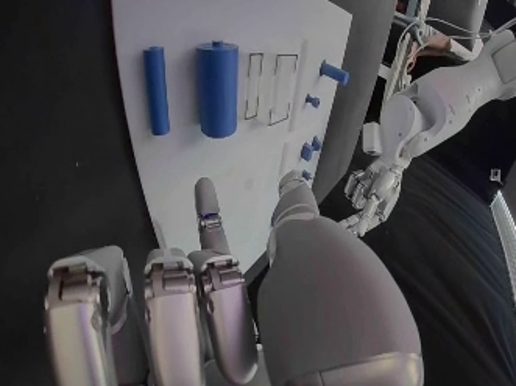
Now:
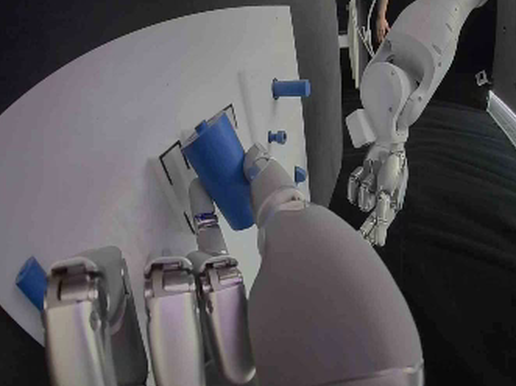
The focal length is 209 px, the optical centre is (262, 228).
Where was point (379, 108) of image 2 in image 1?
[391, 129]
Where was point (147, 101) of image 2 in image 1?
[251, 18]
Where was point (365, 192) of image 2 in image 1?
[360, 191]
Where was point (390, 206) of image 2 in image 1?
[376, 211]
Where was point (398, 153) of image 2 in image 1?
[395, 173]
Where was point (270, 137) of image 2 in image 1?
[308, 99]
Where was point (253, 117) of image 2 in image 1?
[302, 77]
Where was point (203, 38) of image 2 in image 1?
[293, 2]
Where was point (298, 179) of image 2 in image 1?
[314, 148]
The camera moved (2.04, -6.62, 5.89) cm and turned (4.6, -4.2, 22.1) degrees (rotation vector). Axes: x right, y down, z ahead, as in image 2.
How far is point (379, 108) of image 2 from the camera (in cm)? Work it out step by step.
Match in image 1: (391, 129)
Lens distortion: too large to triangulate
Estimated depth ≈ 28.6 cm
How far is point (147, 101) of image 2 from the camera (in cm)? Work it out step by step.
Match in image 1: (251, 18)
Lens distortion: too large to triangulate
Estimated depth ≈ 11.5 cm
